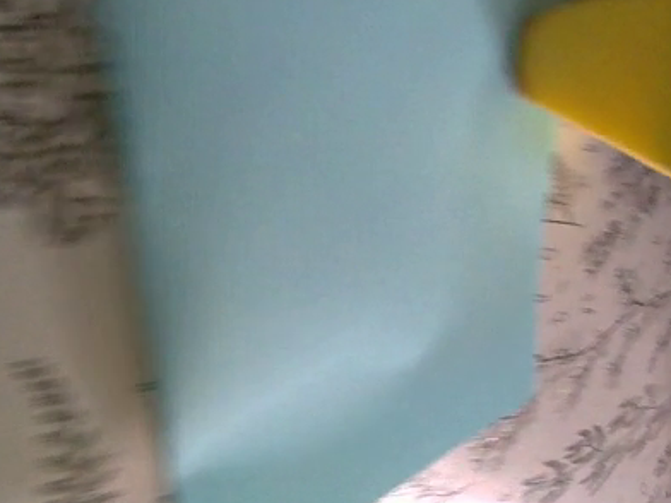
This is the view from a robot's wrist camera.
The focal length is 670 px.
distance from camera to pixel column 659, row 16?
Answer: 11 cm.
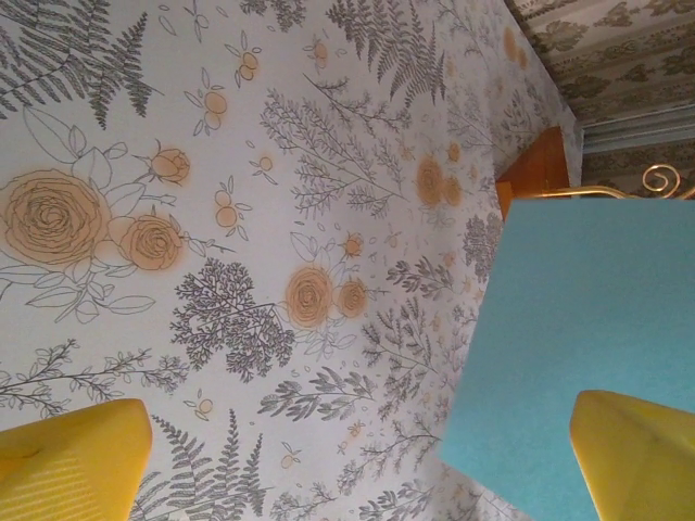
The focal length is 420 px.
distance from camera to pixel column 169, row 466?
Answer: 21 cm.
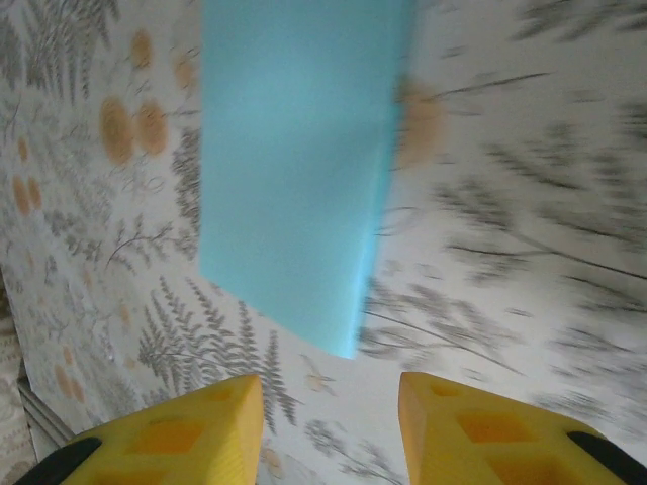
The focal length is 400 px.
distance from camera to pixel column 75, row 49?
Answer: 25 cm.
